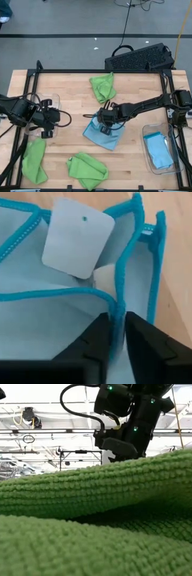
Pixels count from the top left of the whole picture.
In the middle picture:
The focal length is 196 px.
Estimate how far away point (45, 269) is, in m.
0.136
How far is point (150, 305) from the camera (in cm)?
14.4
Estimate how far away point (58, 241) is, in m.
0.123
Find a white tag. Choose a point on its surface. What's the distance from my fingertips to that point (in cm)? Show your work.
Where the fingertips would meet: pixel (116, 319), depth ≈ 10.9 cm
White tag: pixel (77, 236), depth ≈ 11.9 cm
Forward = object depth - fingertip depth = 11.9 - 10.9 = 1.0 cm
Right of the fingertips ≈ -2.2 cm
Down from the fingertips ≈ -4.9 cm
Total distance = √(forward² + right² + down²) = √(1.0² + (-2.2)² + (-4.9)²) = 5.5 cm
